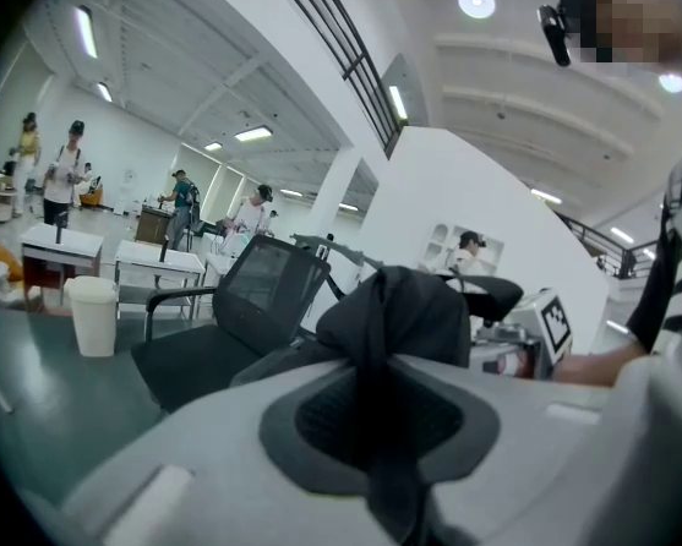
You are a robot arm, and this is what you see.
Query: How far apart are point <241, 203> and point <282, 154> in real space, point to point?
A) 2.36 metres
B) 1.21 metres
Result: A
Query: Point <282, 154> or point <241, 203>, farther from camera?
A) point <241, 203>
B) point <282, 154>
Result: B
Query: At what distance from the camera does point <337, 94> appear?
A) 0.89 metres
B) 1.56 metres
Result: B
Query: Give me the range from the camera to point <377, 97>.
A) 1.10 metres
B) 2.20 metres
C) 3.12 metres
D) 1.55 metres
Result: B
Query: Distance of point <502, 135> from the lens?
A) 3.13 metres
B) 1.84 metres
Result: A
